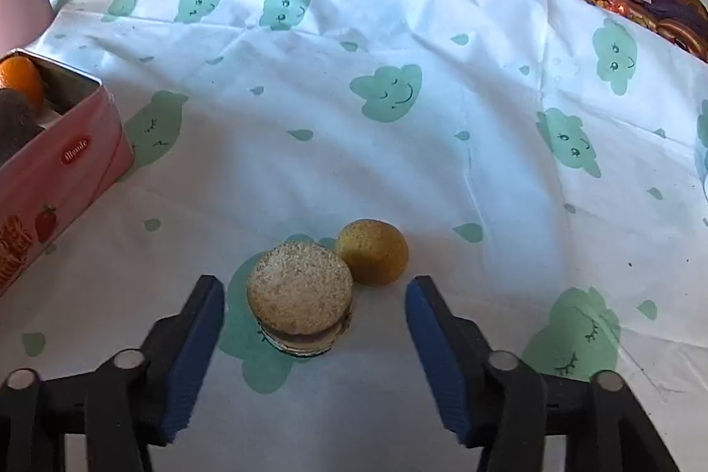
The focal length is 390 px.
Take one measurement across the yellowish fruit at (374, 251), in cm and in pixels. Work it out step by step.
True size ≈ 2.7 cm
Edges: (355, 221), (394, 282)
Apparent size = √((394 − 355)² + (282 − 221)²) = 72 px
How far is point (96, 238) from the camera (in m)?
0.158
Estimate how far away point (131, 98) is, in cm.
22.5
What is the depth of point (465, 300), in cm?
13.9
